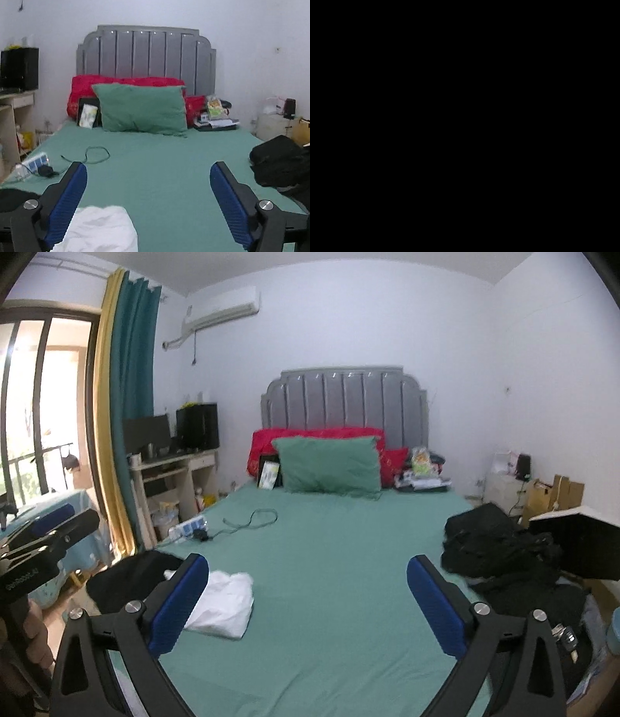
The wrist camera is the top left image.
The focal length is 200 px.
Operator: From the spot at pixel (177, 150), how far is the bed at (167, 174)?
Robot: I'd say 300 mm.
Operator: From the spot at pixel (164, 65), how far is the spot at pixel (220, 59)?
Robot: I'd say 691 mm.
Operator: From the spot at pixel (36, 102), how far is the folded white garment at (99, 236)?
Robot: I'd say 2057 mm.
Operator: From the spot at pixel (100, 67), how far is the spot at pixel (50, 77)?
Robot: I'd say 588 mm.
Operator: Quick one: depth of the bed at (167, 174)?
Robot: It's 925 mm away.
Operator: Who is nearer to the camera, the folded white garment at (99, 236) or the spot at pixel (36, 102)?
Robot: The folded white garment at (99, 236) sits closer.
